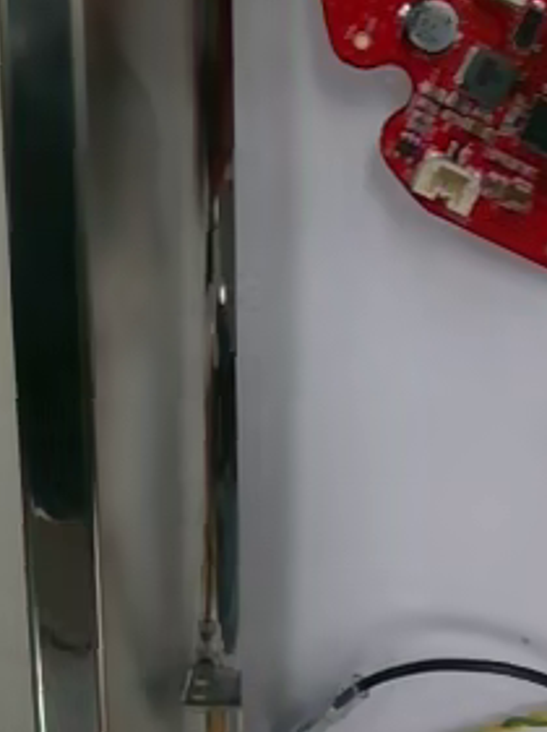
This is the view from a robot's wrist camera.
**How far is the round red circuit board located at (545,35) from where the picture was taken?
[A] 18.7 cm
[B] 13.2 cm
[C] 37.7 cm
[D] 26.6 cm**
B

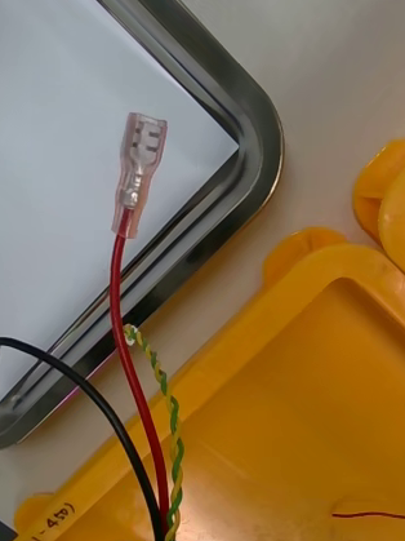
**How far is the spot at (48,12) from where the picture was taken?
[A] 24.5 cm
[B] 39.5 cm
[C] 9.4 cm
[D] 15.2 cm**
A

